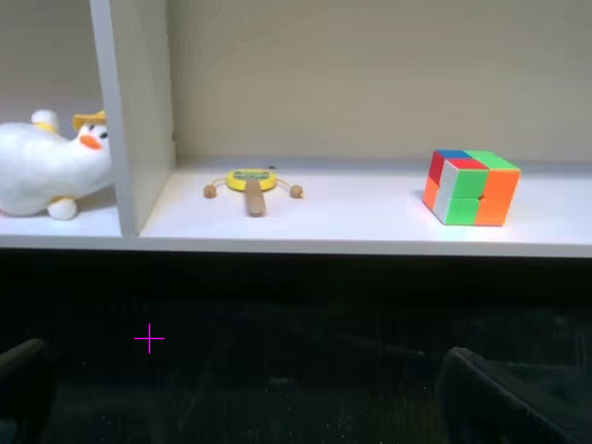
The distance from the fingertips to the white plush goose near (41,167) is 27.4 cm.
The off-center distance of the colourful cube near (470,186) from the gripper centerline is 17.0 cm to the right.
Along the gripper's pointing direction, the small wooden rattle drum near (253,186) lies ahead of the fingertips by 28.0 cm.
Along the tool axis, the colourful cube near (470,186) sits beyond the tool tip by 22.1 cm.
